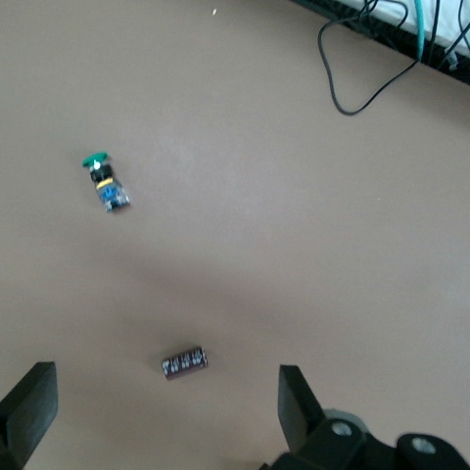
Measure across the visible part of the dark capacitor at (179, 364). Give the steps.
Physical size ≈ 6.6 cm
Endpoints: (162, 370), (206, 355)
Size in the image = √((206 − 162)² + (370 − 355)²) = 46 px
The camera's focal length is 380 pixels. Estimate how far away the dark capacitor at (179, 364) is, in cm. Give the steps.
Depth = focal length × physical size ÷ size in the image = 380 × 6.6 ÷ 46 = 54.5 cm
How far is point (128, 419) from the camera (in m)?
0.571
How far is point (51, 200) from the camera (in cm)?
54.7
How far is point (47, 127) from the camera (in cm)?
54.0
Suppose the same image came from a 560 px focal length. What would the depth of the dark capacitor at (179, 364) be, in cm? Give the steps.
Depth = focal length × physical size ÷ size in the image = 560 × 6.6 ÷ 46 = 80.3 cm
